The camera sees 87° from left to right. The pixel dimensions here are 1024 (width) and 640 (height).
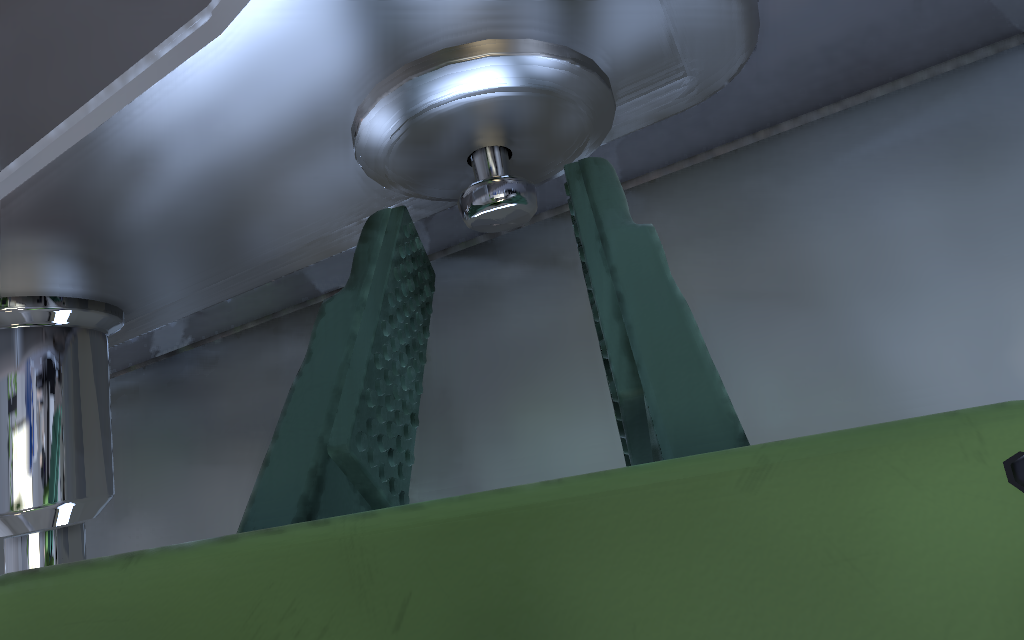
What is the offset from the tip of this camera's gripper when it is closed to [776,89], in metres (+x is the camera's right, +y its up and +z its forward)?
(0.081, 0.035, 0.014)

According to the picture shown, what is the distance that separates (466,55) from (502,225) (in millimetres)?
42

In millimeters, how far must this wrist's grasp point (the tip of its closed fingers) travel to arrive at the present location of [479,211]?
13

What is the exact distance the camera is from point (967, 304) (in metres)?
0.153

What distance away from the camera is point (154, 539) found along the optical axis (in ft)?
1.048

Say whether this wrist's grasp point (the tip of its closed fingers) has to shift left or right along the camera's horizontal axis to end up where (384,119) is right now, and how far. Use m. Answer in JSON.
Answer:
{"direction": "left", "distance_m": 0.024}

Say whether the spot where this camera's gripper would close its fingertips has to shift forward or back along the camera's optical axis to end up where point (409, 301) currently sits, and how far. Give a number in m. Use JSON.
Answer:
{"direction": "back", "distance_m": 0.026}

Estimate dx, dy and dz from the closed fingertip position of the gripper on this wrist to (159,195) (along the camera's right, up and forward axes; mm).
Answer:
(-90, 2, 4)

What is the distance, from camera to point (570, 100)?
0.125m

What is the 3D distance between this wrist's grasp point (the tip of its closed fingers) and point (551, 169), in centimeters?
2.4

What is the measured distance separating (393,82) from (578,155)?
0.189ft

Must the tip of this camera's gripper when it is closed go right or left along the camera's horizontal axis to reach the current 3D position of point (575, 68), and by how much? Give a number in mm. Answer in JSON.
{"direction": "right", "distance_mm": 18}

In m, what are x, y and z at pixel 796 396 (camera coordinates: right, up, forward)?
(0.089, -0.024, 0.171)

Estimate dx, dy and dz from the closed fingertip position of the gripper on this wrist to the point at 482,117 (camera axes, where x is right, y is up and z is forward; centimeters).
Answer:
(-0.2, 1.5, -1.8)

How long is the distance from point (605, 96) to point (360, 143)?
0.060 metres

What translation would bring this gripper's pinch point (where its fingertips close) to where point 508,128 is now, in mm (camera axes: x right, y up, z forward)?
(4, 14, -12)

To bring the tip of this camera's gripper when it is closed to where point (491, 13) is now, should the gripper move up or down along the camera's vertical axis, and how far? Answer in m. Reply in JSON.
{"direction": "up", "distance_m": 0.027}

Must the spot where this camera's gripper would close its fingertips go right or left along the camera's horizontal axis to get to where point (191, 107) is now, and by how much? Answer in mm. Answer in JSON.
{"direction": "left", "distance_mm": 63}

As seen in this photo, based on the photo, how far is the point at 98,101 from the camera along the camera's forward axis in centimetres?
11.2

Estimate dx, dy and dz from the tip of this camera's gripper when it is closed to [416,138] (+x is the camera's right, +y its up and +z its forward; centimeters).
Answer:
(-1.8, 1.1, -1.4)
